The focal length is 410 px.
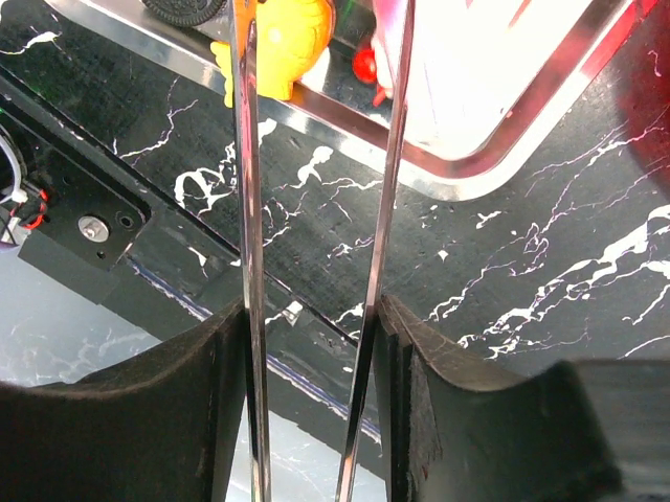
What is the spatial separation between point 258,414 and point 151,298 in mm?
222

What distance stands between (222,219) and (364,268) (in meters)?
0.096

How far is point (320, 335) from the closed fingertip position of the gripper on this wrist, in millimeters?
172

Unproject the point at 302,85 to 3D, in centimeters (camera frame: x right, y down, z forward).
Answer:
(-1.7, -8.5, 20.5)

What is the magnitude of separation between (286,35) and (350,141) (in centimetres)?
5.8

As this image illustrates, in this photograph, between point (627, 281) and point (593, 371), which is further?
point (627, 281)

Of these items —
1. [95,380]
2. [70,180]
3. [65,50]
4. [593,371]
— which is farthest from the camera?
[70,180]

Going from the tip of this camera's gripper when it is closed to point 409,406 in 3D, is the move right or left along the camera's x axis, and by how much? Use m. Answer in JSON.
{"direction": "right", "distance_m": 0.024}

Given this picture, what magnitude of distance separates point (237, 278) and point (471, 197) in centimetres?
16.6

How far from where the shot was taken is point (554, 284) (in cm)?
26.1

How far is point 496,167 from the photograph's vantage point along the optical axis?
8.24 inches

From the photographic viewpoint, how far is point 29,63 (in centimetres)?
21.4

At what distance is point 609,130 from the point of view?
7.96 inches

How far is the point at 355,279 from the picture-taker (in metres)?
0.276

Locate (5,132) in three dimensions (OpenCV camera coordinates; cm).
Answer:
(-18.4, -6.8, 22.7)

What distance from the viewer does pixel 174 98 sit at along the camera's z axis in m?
0.217

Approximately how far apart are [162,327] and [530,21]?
1.024ft

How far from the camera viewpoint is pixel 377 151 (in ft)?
0.692

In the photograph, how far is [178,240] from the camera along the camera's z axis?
0.909 ft

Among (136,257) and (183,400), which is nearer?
(183,400)

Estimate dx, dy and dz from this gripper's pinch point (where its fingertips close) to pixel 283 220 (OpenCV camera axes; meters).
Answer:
(-0.024, -0.038, 0.106)

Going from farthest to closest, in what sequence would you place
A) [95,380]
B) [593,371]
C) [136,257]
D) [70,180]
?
[136,257] > [70,180] > [95,380] > [593,371]

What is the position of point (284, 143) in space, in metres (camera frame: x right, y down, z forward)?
(-0.028, -0.061, 0.225)

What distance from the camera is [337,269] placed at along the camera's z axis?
27.3 centimetres

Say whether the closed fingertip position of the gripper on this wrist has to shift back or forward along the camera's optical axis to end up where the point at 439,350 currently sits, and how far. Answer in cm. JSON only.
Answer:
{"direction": "back", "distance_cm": 5.8}

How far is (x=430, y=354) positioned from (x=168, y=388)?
0.053 metres

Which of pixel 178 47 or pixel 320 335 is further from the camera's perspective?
pixel 320 335
